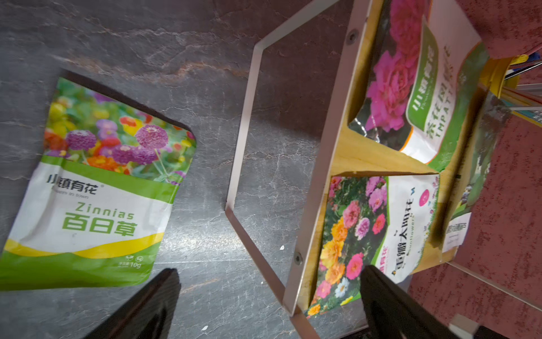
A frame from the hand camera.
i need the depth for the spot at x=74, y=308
20 cm

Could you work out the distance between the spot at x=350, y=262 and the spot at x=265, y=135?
18 cm

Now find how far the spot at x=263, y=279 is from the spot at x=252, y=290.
2 cm

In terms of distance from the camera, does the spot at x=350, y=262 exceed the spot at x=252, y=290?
no

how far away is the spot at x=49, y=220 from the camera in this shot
17 cm

